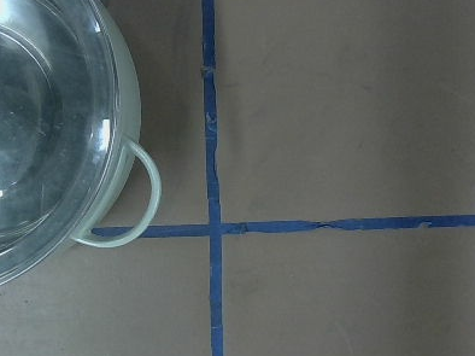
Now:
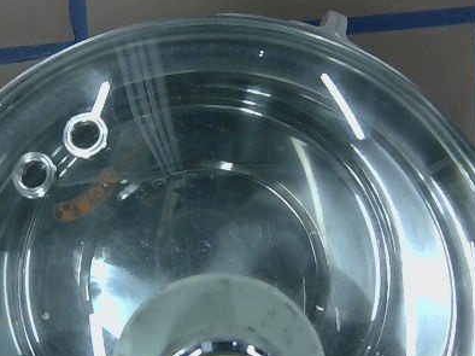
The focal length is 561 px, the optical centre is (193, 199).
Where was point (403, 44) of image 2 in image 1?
out of view
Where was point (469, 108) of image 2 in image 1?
[194, 7]
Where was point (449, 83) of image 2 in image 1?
out of view
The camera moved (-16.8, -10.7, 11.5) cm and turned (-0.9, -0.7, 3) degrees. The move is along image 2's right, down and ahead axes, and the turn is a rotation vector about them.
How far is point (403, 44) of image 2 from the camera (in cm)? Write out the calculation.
Same point in image 1: out of view, so can't triangulate
Estimated depth ≈ 33.4 cm
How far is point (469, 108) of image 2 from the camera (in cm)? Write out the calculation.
Same point in image 1: (194, 7)
Lens distortion: small
With the camera's turn undone = (194, 7) rotated by (0.9, 0.7, -3) degrees = (191, -3)
Shift in x = 191 - 469 = -278 px
Pixels from centre = 191 - 193 = -2 px
Depth = (focal length × move right - pixels from centre × move ahead) / shift = (561 × (-16.8) - (-2) × 11.5) / (-278) = (-9424.8 - (-23)) / (-278) = -9401.8 / (-278) = 33.8 cm
